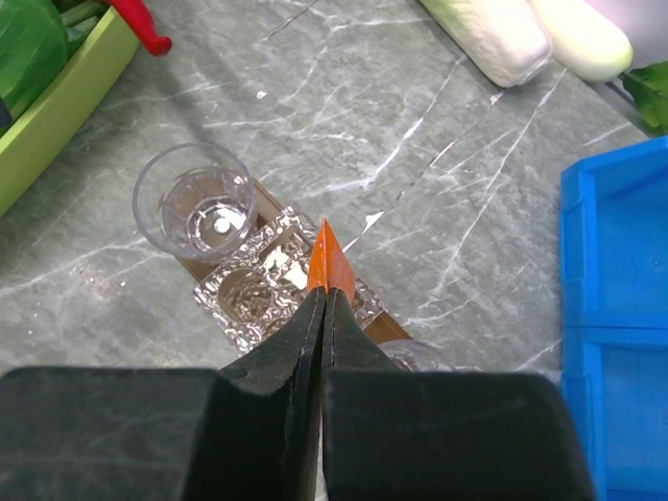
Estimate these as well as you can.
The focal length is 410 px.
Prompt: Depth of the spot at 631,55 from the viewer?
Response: 43.2 centimeters.

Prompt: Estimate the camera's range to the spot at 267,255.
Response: 28.7 centimeters.

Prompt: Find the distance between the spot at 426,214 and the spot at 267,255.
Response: 19.1 centimeters.

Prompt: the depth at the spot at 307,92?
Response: 43.4 centimeters.

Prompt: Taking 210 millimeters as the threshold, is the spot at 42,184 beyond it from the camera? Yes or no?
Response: Yes.

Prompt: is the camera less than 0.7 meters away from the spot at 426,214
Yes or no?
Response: Yes.

